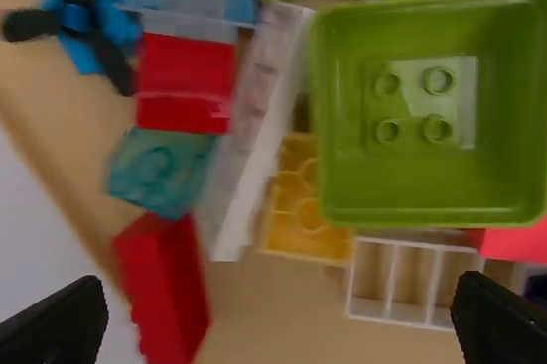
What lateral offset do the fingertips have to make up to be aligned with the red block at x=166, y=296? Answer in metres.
0.05 metres to the left

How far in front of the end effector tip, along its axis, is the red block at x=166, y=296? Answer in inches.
around 2 inches

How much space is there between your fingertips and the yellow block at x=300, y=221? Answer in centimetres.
around 5 centimetres

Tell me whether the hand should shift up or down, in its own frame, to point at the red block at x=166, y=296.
down

